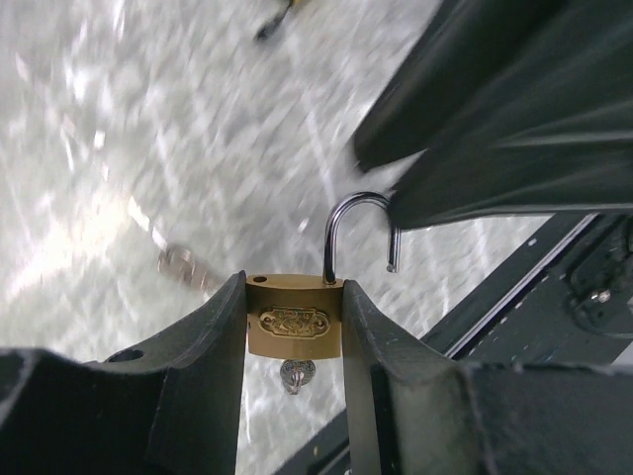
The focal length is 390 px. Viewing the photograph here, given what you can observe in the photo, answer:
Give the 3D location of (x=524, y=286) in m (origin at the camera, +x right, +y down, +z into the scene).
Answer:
(0.190, 0.042, 0.350)

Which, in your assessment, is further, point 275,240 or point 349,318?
point 275,240

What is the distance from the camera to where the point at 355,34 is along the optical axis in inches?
11.38

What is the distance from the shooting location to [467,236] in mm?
327

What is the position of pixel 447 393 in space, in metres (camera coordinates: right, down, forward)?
(0.014, 0.016, 0.039)

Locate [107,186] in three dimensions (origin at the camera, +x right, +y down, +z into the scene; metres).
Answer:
(-0.131, -0.034, 0.242)

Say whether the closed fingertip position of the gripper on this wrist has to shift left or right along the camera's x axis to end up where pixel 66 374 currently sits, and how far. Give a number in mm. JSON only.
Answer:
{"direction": "left", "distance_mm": 20}

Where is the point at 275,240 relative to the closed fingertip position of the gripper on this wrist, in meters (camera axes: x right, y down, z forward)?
(-0.022, -0.017, 0.127)

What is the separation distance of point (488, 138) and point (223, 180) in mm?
202

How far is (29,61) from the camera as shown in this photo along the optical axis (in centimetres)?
22.7

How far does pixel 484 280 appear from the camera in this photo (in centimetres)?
33.5

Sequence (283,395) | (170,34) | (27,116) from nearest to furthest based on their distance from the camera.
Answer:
1. (27,116)
2. (170,34)
3. (283,395)

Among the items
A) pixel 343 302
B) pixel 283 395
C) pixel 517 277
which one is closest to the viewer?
pixel 343 302

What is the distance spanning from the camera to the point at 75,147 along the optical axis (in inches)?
9.30

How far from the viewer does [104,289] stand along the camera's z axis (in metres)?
0.244

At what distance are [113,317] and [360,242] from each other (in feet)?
0.584

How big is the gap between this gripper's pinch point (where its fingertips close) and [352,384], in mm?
55

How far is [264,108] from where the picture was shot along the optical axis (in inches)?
10.65

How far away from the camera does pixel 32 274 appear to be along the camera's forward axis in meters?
0.232

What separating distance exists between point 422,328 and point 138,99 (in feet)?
0.880

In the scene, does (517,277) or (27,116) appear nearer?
(27,116)

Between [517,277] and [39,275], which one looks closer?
[39,275]

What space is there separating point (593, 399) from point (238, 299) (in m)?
0.100

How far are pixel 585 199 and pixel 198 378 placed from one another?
0.108 m

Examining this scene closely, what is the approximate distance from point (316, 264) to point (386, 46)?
177 millimetres

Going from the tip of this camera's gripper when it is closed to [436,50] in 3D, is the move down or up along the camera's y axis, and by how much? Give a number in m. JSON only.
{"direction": "up", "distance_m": 0.070}

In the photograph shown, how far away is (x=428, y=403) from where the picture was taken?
44 mm
